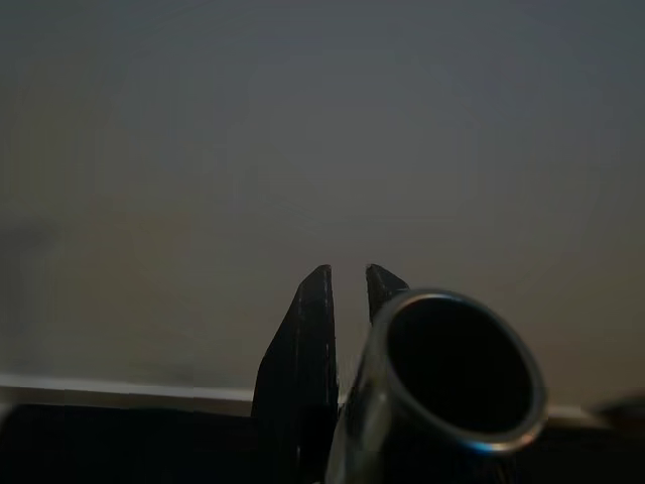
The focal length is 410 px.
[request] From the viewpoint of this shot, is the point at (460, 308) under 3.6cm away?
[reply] no
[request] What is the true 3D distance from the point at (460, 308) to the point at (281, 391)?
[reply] 32mm
